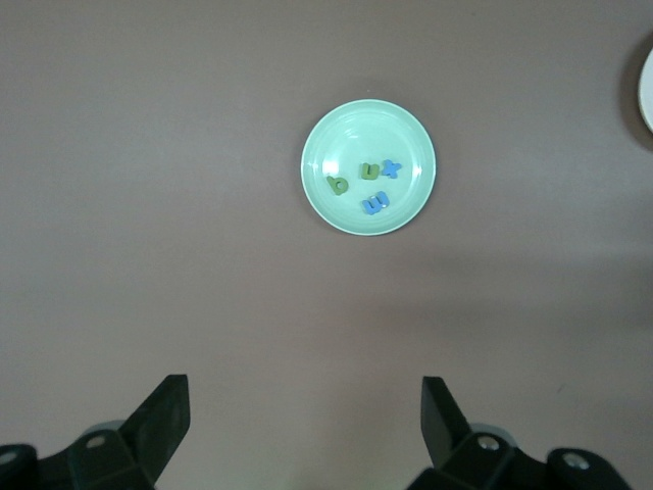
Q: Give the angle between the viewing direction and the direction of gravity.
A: about 7°
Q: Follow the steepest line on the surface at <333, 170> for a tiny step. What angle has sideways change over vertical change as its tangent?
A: about 85°
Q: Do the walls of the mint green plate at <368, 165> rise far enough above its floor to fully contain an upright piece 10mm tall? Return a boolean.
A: true
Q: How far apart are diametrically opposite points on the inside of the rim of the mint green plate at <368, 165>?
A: about 187mm
